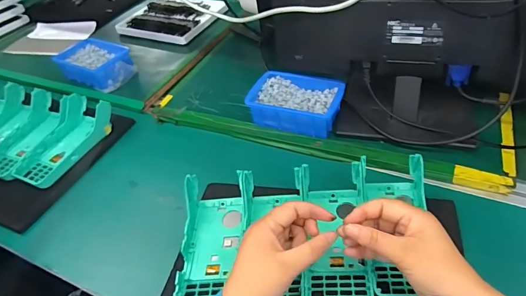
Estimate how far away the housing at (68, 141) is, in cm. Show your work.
Opposite edges: (101, 101), (38, 188)
True size ≈ 18.3 cm
Apparent size = sqrt((101 - 38)^2 + (188 - 101)^2) = 107 px
Focal length ≈ 360 px
Distance = focal length * true size / apparent size = 360 * 18.3 / 107 = 61.6 cm
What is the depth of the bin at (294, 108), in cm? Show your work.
Opposite edges: (247, 94), (338, 110)
True size ≈ 15.7 cm
Apparent size = sqrt((338 - 247)^2 + (110 - 94)^2) = 92 px
Distance = focal length * true size / apparent size = 360 * 15.7 / 92 = 61.4 cm
